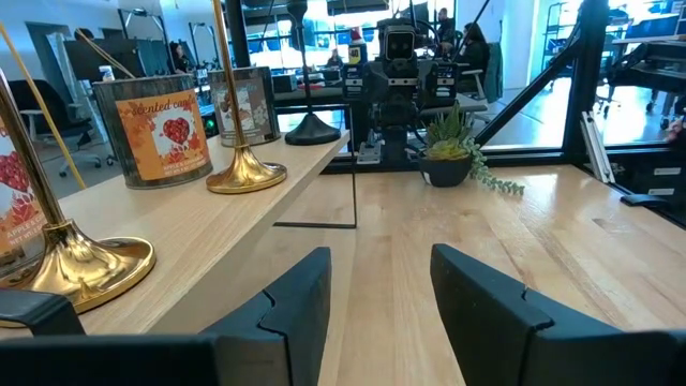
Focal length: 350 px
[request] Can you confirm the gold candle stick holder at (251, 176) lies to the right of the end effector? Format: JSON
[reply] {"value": false}
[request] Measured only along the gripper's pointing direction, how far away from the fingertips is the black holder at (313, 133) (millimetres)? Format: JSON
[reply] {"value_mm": 314}
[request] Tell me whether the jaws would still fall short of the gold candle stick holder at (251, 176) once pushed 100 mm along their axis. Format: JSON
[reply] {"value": true}
